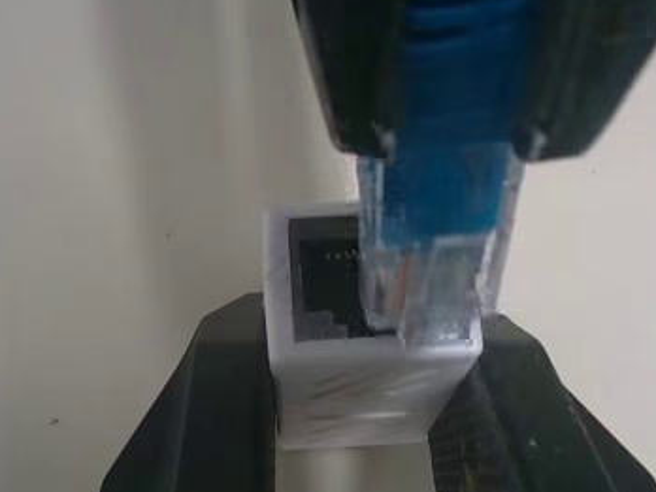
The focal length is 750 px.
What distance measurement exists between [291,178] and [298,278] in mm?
38

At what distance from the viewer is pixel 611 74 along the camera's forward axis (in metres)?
0.050

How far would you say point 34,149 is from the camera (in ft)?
0.353

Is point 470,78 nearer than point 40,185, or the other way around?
point 470,78

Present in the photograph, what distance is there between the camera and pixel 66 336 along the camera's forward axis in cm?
10.0

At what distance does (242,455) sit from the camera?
6.3cm

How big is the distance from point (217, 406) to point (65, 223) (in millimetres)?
50

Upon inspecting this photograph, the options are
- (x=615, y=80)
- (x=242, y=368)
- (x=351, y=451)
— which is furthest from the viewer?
(x=351, y=451)

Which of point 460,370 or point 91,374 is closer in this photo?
point 460,370

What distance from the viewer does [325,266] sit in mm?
76

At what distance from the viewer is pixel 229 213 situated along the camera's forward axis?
4.23 inches

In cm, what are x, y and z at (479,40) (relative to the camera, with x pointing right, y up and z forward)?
(1.0, 1.3, 4.9)

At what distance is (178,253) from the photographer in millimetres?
105

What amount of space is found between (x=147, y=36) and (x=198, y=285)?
0.133 feet

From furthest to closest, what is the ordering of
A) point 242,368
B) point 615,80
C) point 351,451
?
1. point 351,451
2. point 242,368
3. point 615,80

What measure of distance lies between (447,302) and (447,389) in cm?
1.6

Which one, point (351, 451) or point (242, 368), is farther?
point (351, 451)

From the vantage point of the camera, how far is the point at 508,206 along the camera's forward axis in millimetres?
58

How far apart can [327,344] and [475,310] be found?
1.5 cm

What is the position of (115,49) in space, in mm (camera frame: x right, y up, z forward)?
(-33, 30, 113)

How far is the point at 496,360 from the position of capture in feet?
0.243

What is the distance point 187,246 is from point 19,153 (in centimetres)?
2.9

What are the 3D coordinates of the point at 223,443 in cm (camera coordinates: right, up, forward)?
(-0.9, -1.7, 6.4)
